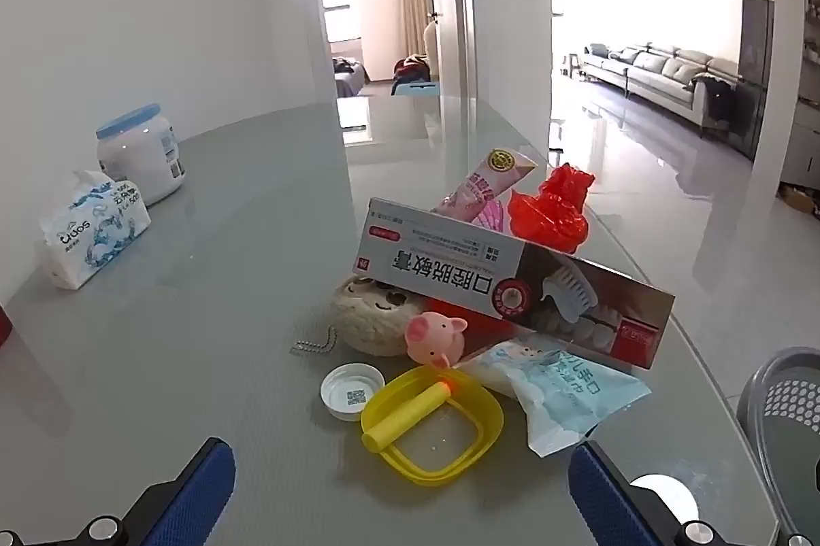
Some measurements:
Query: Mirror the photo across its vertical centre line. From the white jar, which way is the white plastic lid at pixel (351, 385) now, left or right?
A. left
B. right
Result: A. left
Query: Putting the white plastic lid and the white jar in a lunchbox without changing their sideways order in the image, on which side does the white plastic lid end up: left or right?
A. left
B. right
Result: B. right
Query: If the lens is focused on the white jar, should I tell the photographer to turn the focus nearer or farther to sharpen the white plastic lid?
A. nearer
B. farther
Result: A. nearer
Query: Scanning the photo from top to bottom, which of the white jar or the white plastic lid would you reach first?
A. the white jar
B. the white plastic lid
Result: A. the white jar
